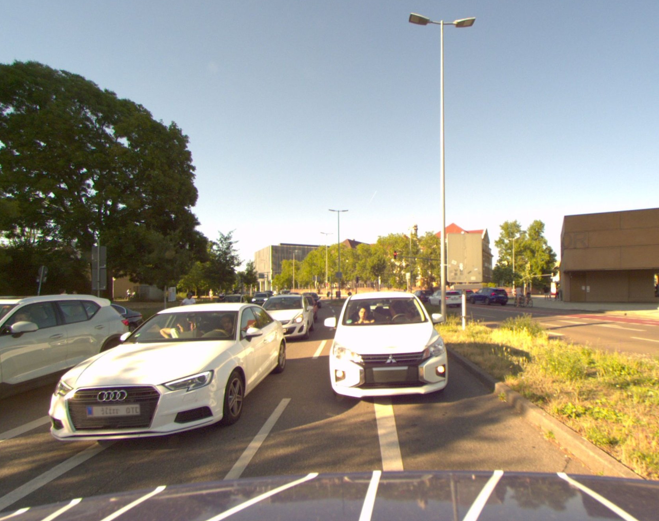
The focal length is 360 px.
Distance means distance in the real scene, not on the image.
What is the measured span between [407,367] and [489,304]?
2882cm

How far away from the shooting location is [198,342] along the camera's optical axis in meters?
5.95

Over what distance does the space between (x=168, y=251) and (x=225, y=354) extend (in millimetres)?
19879

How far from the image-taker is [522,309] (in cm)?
2480

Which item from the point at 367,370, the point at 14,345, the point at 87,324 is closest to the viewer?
the point at 367,370

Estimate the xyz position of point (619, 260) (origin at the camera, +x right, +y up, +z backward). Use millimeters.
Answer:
(23420, 86, -26117)

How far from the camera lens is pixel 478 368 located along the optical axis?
20.2 feet

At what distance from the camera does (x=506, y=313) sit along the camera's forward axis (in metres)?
21.8

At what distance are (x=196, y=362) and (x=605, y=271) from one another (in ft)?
119

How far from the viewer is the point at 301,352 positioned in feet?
32.2

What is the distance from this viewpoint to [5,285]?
110ft

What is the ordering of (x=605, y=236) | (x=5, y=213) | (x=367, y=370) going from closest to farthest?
1. (x=367, y=370)
2. (x=5, y=213)
3. (x=605, y=236)

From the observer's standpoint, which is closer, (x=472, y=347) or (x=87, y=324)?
(x=87, y=324)

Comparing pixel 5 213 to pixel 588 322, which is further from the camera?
pixel 588 322

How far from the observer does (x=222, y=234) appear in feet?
114

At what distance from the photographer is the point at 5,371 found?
5.35 metres

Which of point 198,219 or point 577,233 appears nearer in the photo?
point 577,233

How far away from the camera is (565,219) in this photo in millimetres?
28485

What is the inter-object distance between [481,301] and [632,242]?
41.1 feet

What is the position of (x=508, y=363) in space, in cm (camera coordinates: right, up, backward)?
(330, -187, -605)

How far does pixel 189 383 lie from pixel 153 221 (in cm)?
2897

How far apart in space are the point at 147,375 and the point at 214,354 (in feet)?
2.58

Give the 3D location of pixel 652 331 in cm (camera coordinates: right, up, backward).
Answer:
(1134, -246, -1101)
